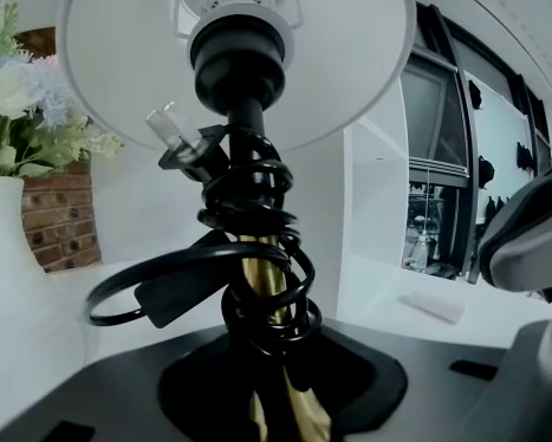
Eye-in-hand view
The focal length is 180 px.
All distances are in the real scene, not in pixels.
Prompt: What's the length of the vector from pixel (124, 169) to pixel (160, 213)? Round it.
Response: 9 in

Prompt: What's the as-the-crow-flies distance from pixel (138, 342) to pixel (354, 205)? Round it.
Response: 19 in

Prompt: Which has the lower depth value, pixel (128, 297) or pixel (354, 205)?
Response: Pixel (128, 297)

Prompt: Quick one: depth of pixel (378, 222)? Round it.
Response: 15 in

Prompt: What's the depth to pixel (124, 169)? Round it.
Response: 21 in

